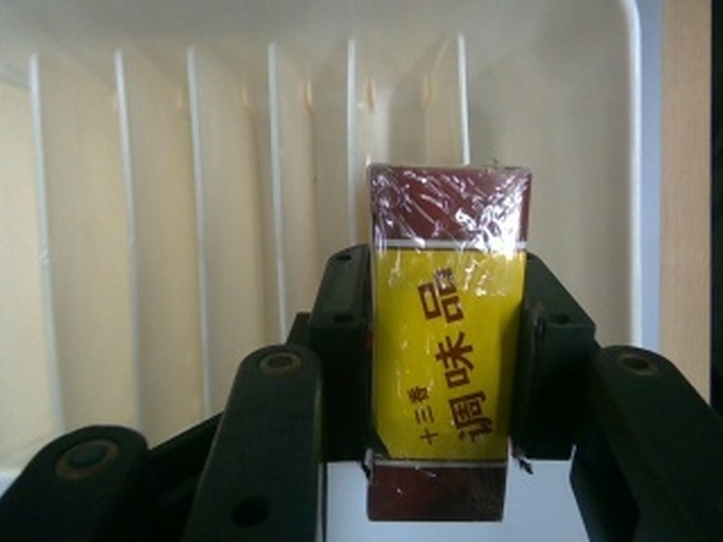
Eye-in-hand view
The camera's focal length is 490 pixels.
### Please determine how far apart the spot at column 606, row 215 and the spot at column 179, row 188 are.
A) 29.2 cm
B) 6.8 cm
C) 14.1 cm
C

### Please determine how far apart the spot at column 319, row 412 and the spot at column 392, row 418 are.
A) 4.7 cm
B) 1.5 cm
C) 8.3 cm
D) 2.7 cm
D

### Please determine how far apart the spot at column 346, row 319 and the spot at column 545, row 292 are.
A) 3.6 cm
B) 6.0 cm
A

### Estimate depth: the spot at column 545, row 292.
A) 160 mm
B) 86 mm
B

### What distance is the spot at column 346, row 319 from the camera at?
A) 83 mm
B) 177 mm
A

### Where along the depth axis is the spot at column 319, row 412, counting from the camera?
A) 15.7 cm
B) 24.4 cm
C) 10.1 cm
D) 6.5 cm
D

